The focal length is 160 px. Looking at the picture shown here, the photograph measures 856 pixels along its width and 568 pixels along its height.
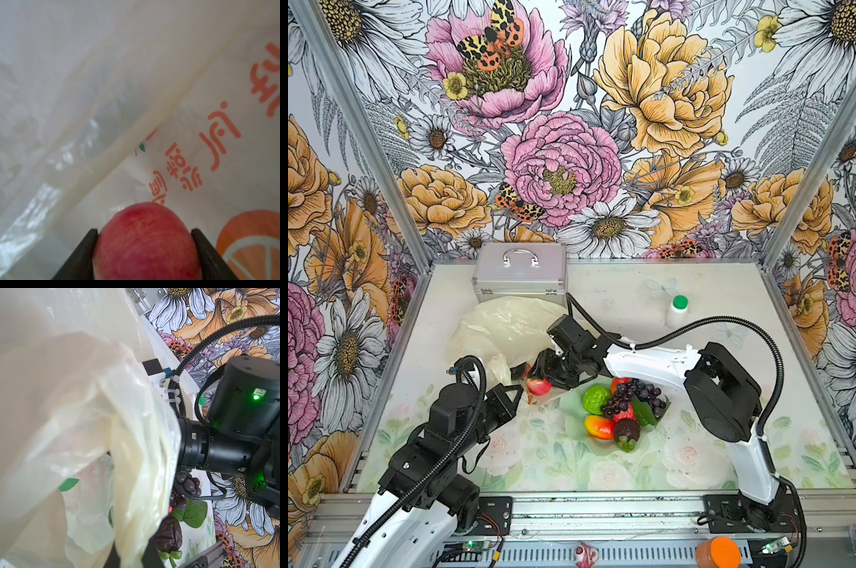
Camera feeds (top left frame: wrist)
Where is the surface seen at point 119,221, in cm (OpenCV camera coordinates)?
(-1.0, 4.0, 8.0)

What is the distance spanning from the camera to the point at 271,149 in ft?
0.283

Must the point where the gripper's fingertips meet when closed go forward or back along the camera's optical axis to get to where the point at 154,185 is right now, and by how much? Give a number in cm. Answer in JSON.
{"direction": "forward", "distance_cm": 6.5}

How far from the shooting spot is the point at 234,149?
0.324 feet

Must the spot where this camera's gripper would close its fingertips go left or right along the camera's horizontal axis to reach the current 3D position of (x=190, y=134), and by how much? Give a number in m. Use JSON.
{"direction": "right", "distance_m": 0.037}

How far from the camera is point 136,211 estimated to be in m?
0.083

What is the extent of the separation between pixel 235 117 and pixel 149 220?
76 millimetres

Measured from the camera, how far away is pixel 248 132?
92 mm

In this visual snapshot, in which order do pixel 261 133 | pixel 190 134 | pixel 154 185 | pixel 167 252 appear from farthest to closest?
pixel 154 185
pixel 190 134
pixel 261 133
pixel 167 252

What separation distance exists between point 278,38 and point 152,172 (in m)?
0.122

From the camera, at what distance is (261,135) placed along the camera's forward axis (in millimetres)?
88

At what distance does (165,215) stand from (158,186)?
7.0cm

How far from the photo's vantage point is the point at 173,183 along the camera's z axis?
0.139 metres

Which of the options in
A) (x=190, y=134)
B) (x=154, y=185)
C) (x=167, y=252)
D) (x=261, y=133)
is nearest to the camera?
(x=167, y=252)

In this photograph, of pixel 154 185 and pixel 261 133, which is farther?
pixel 154 185

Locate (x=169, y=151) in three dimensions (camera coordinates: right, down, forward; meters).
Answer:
(0.025, 0.010, 0.135)

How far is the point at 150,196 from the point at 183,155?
0.064 metres

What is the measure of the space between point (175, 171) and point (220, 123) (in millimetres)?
53

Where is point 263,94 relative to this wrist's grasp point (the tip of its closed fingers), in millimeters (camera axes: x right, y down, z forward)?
(63, -78, -9)

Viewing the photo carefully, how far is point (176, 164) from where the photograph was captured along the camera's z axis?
13.2 centimetres

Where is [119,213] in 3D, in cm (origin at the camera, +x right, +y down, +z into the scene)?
(-1.2, 3.9, 8.8)

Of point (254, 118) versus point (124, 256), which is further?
point (254, 118)

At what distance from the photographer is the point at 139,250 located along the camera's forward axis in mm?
67

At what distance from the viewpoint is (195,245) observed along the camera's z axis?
79 millimetres

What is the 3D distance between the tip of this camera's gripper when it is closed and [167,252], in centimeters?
2.8
